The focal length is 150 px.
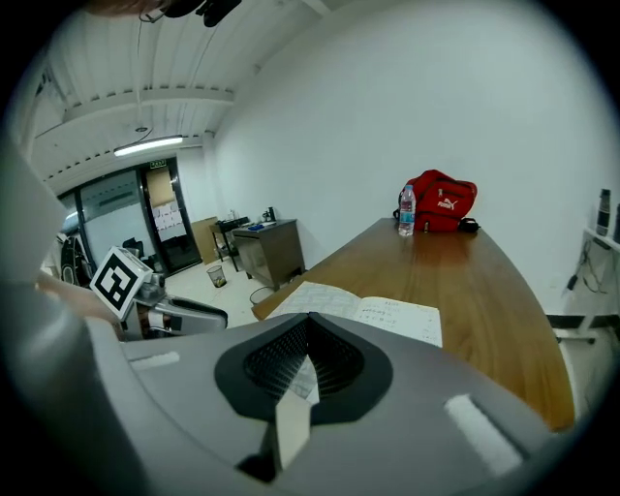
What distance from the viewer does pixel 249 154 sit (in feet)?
5.490

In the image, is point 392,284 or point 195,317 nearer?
point 195,317

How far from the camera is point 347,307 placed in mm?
263

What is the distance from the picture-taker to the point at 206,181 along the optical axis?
107.86 inches

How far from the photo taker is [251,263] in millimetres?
1658

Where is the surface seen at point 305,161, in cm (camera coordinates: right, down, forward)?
(-4.1, -72.9, 117.9)

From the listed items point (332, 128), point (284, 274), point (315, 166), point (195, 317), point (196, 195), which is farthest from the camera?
point (196, 195)

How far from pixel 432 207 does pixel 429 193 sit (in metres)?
0.081

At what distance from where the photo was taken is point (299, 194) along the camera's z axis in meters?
1.362

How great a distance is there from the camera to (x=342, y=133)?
0.885 metres

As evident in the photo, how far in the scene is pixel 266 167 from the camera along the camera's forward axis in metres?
1.534

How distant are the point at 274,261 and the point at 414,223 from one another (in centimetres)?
119.5

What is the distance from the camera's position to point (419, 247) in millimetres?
439

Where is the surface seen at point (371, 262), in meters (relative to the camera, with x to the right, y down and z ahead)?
(0.185, 0.052, 0.422)

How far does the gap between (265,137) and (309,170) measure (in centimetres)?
75.6

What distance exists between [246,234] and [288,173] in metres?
0.743

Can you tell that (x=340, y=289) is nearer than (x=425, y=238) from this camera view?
Yes

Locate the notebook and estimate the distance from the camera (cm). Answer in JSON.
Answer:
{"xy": [373, 312], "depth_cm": 23.3}
